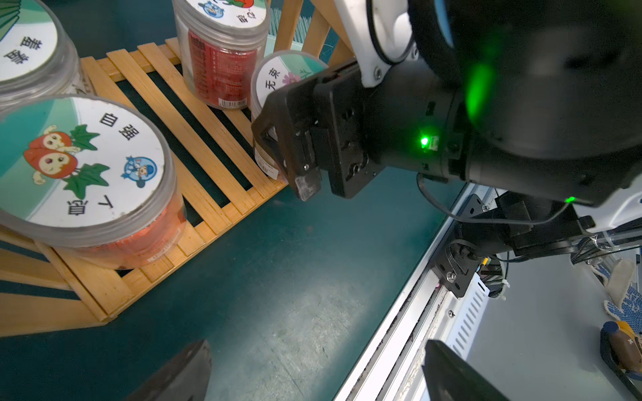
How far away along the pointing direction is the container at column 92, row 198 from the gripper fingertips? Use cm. 4.5
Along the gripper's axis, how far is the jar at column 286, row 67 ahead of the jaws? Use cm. 16.4
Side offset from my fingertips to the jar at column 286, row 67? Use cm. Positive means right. -2.6
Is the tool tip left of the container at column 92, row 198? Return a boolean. false
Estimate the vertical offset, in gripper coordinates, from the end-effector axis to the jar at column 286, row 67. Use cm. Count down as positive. -10.9
